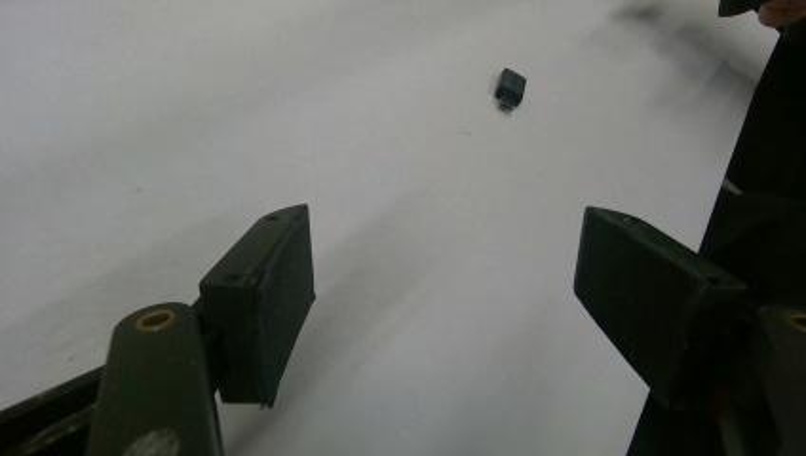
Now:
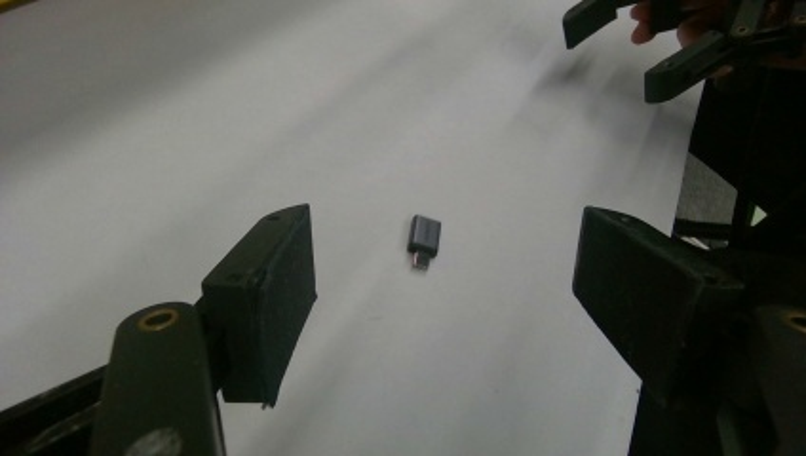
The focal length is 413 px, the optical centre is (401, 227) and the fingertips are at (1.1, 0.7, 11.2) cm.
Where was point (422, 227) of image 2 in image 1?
[511, 77]
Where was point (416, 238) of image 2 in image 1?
[505, 83]
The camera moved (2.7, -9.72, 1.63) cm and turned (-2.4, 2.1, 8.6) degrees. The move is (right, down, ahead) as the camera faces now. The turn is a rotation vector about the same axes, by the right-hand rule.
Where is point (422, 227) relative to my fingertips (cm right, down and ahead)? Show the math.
Match in image 1: (511, 77)
Lens distortion: small
Without the rotation = (511, 77) rotated by (2.4, -2.1, -8.6) degrees = (472, 45)
Shift in y = 45 - 227 = -182 px
Pixels from centre = 45 - 227 = -182 px
Depth = (focal length · move down - pixels from centre · move ahead) / shift = (413 · (-9.72) - (-182) · 1.63) / (-182) = (-4014.36 - (-296.66)) / (-182) = -3717.7 / (-182) = 20.4 cm
Right of the camera = (x - centre x) · depth / focal length = (422 - 401) · 20.4 / 413 = 1.0 cm
Down from the camera = (y - centre y) · depth / focal length = (227 - 227) · 20.4 / 413 = 0.0 cm
From the fingertips = (right, down, depth) - fingertips = (1.0, 0.0, 20.4) - (1.1, 0.7, 11.2) = (-0.1, -0.7, 9.2) cm
Would the fingertips close on that exact spot? no
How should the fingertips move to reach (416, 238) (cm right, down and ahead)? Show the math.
Match in image 1: (505, 83)
Lens distortion: small
Without the rotation = (505, 83) rotated by (2.4, -2.1, -8.6) degrees = (467, 52)
Shift in y = 52 - 238 = -186 px
Pixels from centre = 52 - 227 = -175 px
Depth = (focal length · move down - pixels from centre · move ahead) / shift = (413 · (-9.72) - (-175) · 1.63) / (-186) = (-4014.36 - (-285.25)) / (-186) = -3729.11 / (-186) = 20.0 cm
Right of the camera = (x - centre x) · depth / focal length = (416 - 401) · 20.0 / 413 = 0.7 cm
Down from the camera = (y - centre y) · depth / focal length = (238 - 227) · 20.0 / 413 = 0.5 cm
From the fingertips = (right, down, depth) - fingertips = (0.7, 0.5, 20.0) - (1.1, 0.7, 11.2) = (-0.4, -0.2, 8.8) cm
Would the fingertips close on that exact spot? no
